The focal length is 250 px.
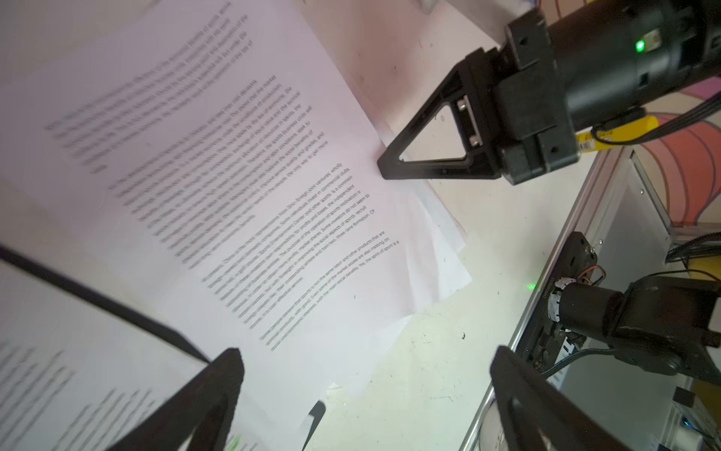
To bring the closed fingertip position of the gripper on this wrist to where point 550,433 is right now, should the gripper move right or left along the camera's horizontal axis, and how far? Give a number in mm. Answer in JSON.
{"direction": "right", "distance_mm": 50}

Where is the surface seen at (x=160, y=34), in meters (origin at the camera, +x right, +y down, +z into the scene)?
(-0.145, -0.125, 0.181)

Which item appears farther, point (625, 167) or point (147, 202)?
point (625, 167)

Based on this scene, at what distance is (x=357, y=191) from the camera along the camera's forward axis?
0.793 feet

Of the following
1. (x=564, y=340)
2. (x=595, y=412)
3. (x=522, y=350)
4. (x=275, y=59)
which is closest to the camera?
(x=275, y=59)

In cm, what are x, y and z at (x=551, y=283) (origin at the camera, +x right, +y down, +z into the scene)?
(26.4, 8.0, 35.3)

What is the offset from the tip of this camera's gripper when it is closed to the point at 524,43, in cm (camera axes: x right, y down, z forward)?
(7.1, -12.3, 1.5)

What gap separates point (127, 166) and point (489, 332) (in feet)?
1.277

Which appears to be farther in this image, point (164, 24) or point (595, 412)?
point (595, 412)

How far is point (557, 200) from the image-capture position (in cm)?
36.4

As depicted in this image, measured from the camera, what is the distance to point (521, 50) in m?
0.108

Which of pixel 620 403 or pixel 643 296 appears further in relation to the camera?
pixel 620 403

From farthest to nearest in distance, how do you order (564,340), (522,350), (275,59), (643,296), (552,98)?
(564,340) > (522,350) > (643,296) > (275,59) > (552,98)

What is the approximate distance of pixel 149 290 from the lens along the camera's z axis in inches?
7.14

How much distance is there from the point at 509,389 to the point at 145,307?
22.7cm

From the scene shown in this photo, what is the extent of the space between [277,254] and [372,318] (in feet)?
0.362

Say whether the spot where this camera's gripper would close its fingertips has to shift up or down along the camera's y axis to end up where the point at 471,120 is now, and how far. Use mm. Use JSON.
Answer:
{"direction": "up", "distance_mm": 108}

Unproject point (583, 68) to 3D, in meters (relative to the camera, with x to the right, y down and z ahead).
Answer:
(0.104, -0.068, 0.118)

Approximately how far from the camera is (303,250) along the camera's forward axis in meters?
0.223

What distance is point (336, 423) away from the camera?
239mm

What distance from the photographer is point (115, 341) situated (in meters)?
0.174

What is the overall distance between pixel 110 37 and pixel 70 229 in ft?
0.406

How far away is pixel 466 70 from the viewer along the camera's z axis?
13.5cm

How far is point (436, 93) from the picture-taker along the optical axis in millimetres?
150

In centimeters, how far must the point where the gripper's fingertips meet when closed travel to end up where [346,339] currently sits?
15.7

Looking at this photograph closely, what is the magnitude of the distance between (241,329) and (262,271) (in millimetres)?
46

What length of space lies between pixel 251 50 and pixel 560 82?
0.698 ft
